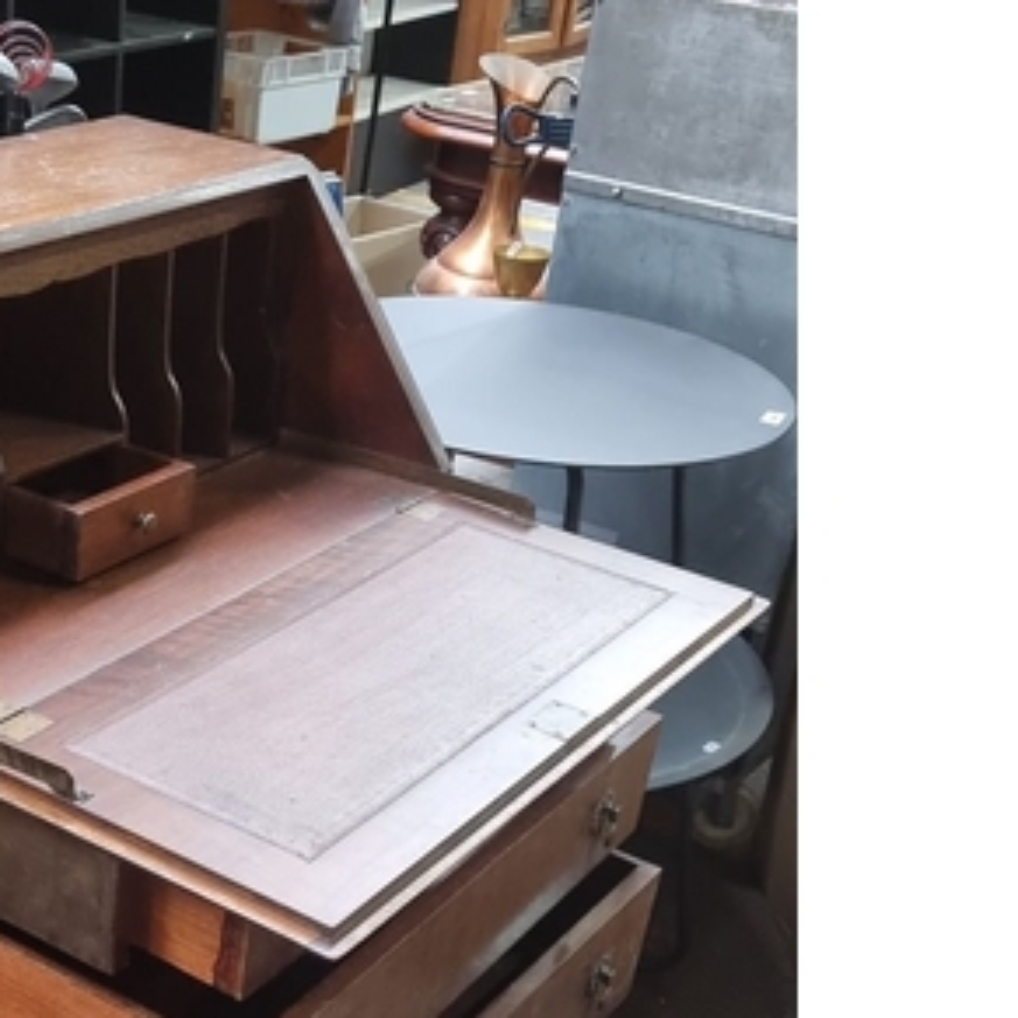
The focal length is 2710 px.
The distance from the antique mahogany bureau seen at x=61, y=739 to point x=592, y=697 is 50 centimeters.
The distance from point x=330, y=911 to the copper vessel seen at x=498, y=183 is 226 centimeters.
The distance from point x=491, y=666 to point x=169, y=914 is 42 centimeters.
